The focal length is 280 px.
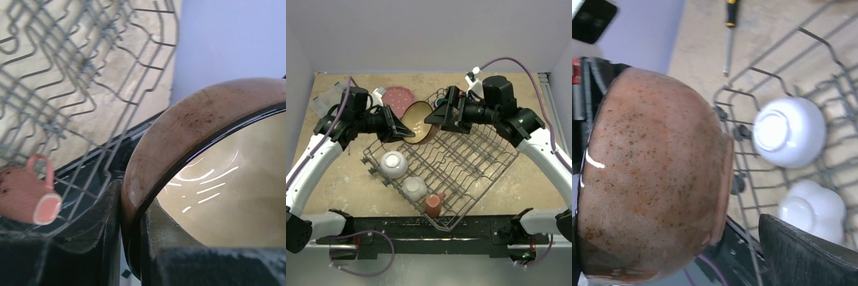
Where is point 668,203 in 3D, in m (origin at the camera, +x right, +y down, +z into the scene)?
(-0.020, 0.026, 0.119)

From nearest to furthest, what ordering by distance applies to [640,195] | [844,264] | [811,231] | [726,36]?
[844,264] < [640,195] < [811,231] < [726,36]

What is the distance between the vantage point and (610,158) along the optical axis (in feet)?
0.38

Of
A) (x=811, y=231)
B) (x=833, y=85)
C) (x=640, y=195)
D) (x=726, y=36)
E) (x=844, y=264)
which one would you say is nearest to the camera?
(x=844, y=264)

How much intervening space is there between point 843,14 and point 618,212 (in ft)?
1.43

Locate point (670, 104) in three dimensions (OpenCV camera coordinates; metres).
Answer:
(-0.021, -0.019, 0.133)

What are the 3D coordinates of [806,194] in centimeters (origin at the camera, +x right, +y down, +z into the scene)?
(12.5, 7.1, 40.7)

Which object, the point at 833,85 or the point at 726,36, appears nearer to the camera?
the point at 833,85

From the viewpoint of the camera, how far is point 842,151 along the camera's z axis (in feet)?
1.36

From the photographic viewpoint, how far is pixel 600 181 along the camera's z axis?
11.3 cm

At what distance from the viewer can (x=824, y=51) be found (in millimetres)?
441

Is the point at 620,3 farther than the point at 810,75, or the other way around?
the point at 620,3

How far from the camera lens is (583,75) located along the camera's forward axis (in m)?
0.21

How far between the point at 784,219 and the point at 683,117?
0.33m

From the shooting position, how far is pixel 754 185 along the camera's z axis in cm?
52.2

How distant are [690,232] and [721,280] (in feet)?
1.62

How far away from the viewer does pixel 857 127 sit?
39.9 centimetres

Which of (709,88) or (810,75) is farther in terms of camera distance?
(709,88)

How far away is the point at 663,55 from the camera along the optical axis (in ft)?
2.45

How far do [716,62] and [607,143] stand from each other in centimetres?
52.6

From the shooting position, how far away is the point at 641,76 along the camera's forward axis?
142mm

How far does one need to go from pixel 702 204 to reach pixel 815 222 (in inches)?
11.83

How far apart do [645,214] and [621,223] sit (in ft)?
0.04
